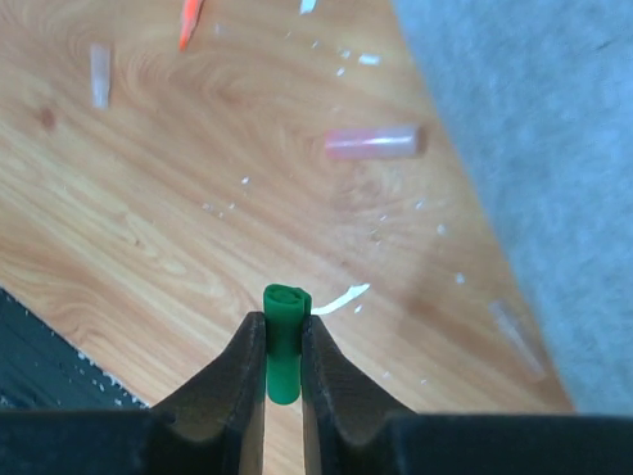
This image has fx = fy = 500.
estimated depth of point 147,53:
26.3cm
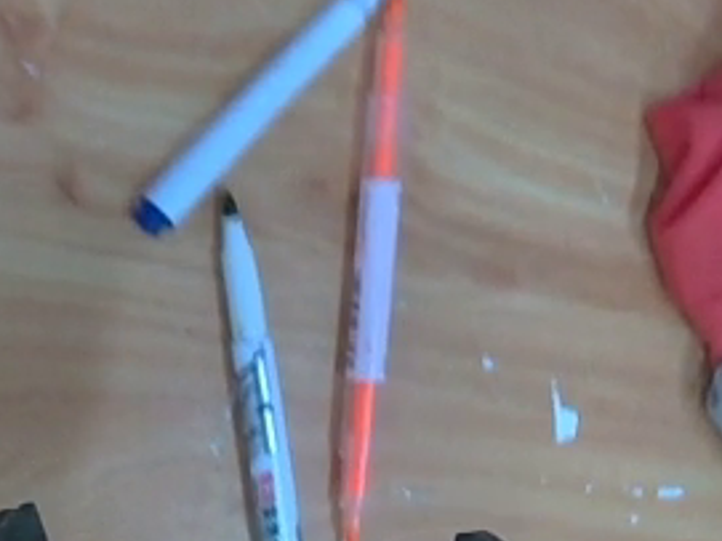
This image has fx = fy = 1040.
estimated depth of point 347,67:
26.0cm
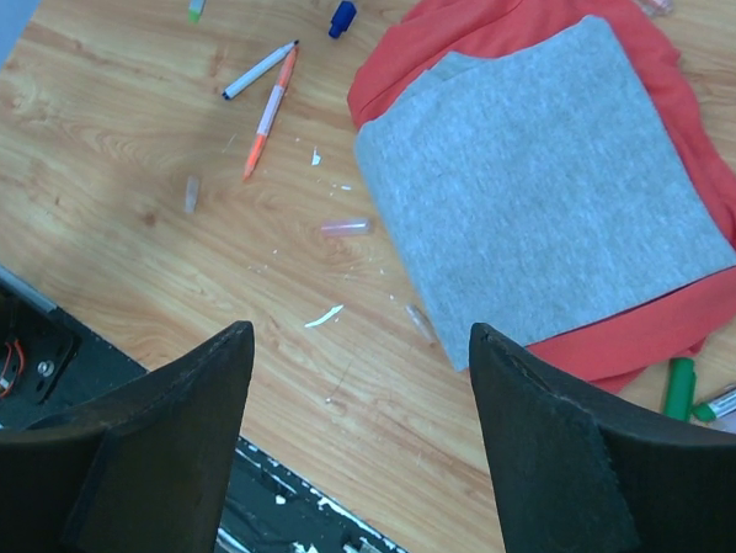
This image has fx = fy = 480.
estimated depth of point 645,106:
29.2cm
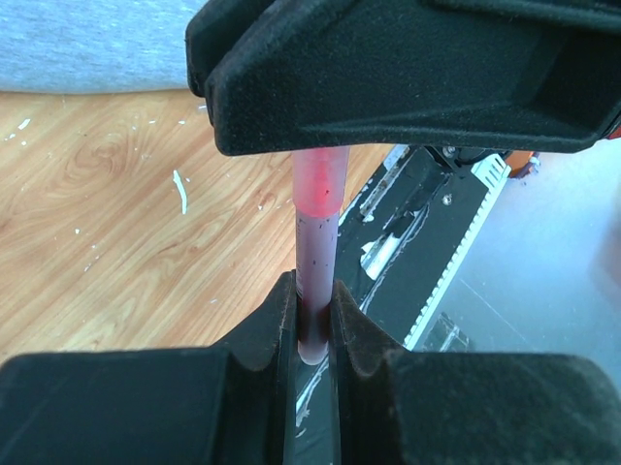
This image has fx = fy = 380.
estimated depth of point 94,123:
26.6cm
